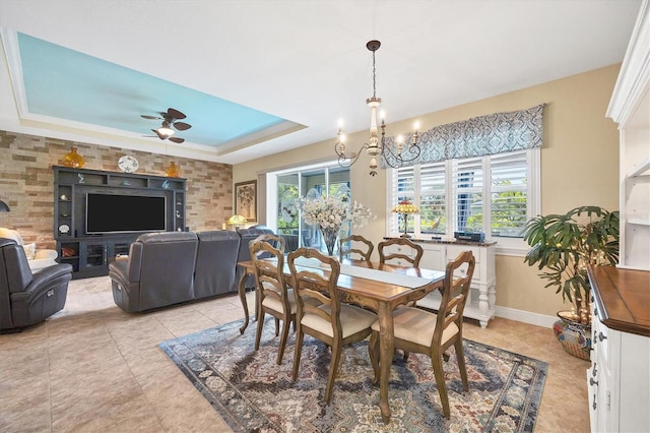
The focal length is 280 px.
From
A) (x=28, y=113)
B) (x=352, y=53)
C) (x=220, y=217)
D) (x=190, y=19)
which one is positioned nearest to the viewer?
(x=190, y=19)

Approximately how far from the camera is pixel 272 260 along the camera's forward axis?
9.87ft

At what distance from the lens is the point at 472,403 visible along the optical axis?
1.84 metres

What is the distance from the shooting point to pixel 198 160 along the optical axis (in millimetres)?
7246

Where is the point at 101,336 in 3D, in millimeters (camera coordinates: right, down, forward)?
(-2238, 1203, 2828)

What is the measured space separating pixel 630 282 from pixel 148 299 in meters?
4.26

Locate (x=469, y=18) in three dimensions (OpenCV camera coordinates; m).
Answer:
(1.07, -1.46, 2.09)

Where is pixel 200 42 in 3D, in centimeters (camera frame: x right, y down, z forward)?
(-105, -148, 240)

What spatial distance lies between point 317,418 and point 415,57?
297cm

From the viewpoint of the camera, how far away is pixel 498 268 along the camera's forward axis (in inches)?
132

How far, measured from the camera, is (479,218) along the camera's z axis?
350 centimetres

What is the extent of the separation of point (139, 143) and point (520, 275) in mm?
7075

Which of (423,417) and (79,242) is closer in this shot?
(423,417)

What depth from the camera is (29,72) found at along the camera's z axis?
3314mm

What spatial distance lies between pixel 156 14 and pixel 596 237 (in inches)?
150

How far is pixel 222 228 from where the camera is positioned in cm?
760

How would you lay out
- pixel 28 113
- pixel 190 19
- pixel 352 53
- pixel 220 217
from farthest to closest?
pixel 220 217 → pixel 28 113 → pixel 352 53 → pixel 190 19

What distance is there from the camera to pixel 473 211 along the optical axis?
3.54 meters

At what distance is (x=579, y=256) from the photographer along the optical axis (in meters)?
2.45

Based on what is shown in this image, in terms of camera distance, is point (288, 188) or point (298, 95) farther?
point (288, 188)

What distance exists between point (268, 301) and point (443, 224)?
253 centimetres

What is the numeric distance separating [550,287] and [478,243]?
0.87m
